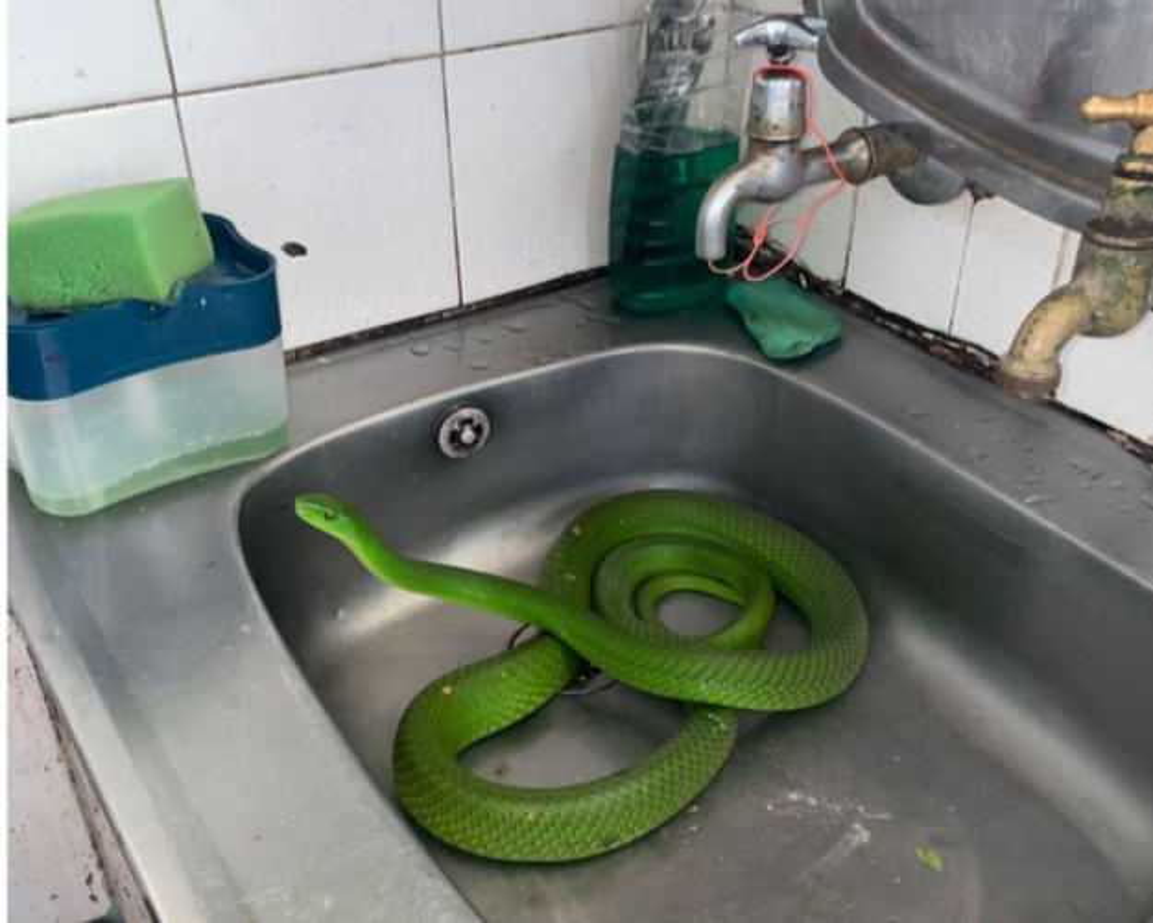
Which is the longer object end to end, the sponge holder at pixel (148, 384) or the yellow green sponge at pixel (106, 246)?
sponge holder
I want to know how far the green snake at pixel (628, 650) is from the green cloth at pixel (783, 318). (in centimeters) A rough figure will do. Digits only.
25
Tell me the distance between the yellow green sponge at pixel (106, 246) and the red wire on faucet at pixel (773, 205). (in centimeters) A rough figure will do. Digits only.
41
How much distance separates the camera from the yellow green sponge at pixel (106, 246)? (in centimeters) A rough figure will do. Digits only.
78
